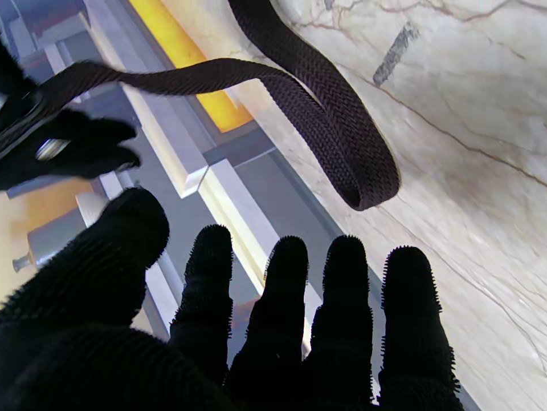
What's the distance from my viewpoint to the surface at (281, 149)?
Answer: Around 20.5 in
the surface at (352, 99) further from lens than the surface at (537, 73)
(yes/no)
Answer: Yes
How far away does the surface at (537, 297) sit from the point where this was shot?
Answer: Around 7.1 in
